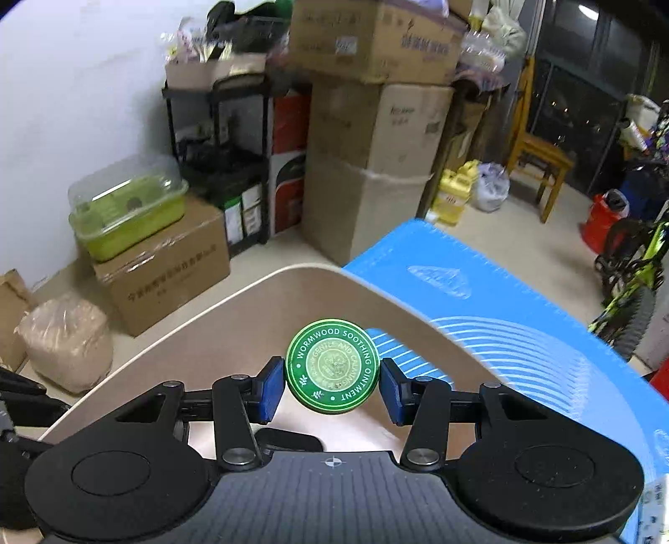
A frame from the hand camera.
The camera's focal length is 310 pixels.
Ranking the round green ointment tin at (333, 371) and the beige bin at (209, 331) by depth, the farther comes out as the beige bin.
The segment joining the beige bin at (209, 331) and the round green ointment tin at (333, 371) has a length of 9.2cm.
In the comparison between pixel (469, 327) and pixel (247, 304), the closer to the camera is pixel (247, 304).
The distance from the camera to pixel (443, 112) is 85.9cm.
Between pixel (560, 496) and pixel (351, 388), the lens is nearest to pixel (560, 496).
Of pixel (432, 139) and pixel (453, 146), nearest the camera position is pixel (432, 139).
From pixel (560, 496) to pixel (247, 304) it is 19.3cm.
